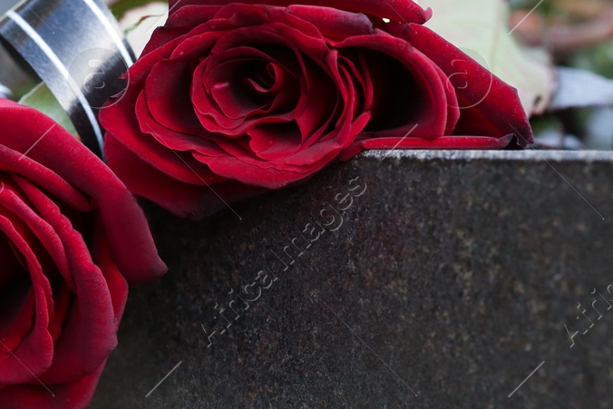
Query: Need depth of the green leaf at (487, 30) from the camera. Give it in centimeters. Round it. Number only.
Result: 41
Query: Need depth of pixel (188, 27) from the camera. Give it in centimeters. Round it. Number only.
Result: 34
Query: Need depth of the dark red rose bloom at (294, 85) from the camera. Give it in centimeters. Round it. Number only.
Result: 33
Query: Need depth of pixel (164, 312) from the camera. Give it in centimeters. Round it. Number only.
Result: 36
